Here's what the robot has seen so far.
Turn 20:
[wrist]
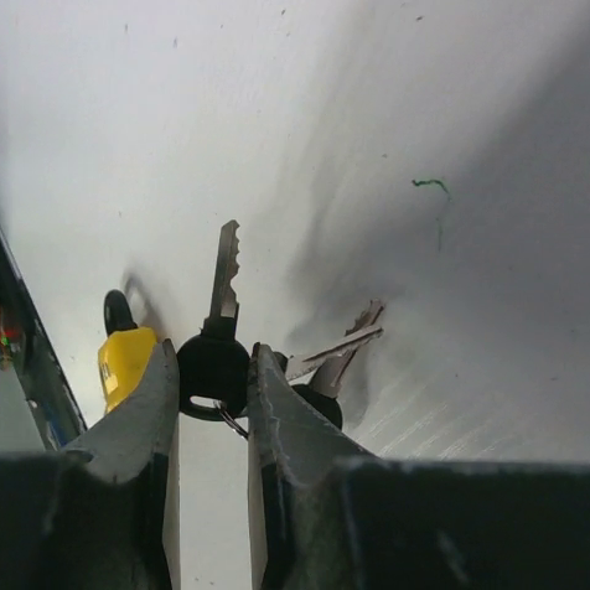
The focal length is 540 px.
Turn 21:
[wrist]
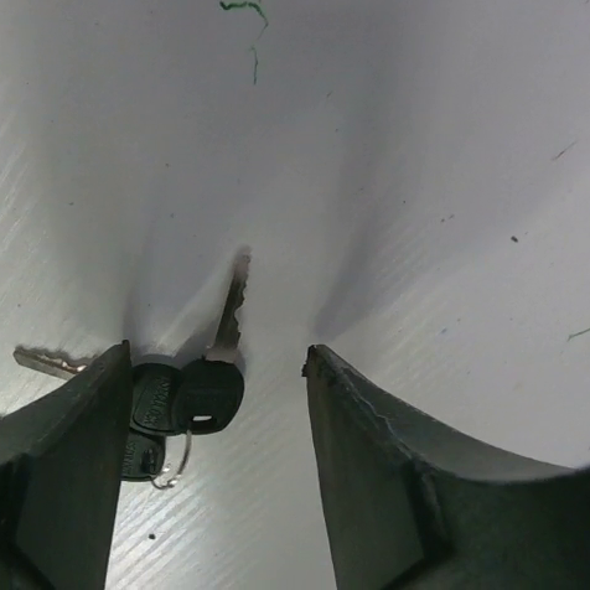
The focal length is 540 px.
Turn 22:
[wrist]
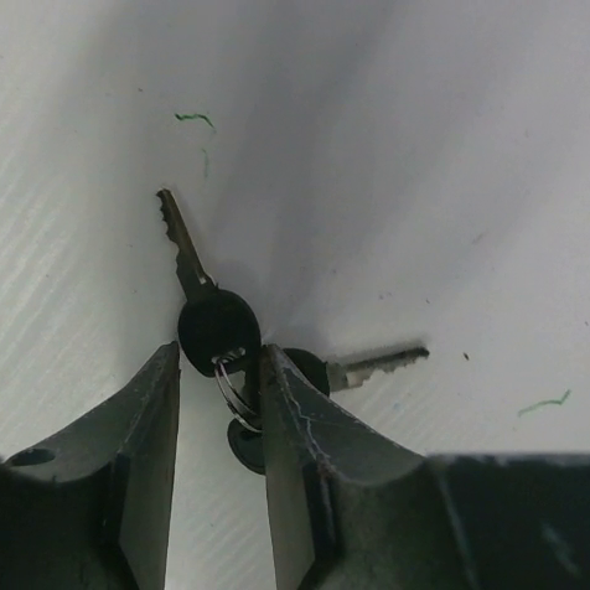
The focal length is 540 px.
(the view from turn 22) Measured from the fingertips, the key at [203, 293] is 0.02 metres away.
